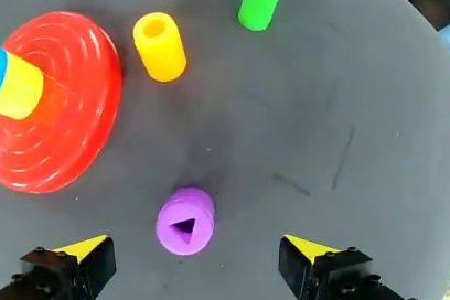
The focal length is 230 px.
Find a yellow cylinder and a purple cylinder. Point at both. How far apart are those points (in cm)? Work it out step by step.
Yellow cylinder: pixel (157, 35), depth ≈ 13.2 cm
Purple cylinder: pixel (186, 217), depth ≈ 11.9 cm
Gap across the image ≈ 11.1 cm
Depth gap = 13.2 - 11.9 = 1.3 cm
Total distance = √(gap across the image² + depth gap²) = √(11.1² + 1.3²) = 11.2 cm
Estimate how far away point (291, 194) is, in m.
0.174
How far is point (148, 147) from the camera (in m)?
0.175
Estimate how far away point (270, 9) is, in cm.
15.1
